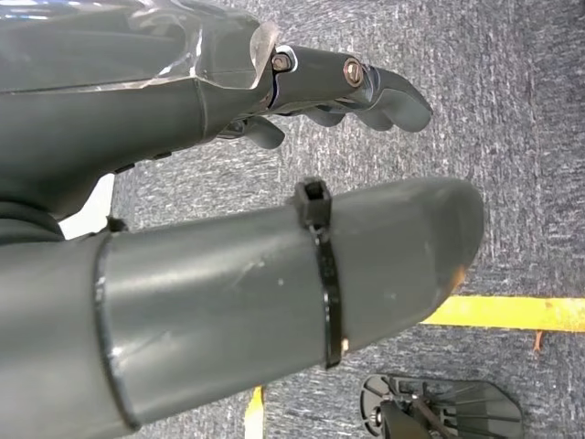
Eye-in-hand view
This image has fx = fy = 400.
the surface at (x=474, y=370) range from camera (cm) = 52
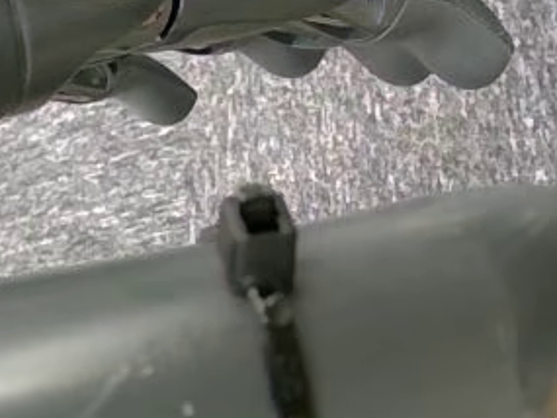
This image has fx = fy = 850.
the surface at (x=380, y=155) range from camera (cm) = 69
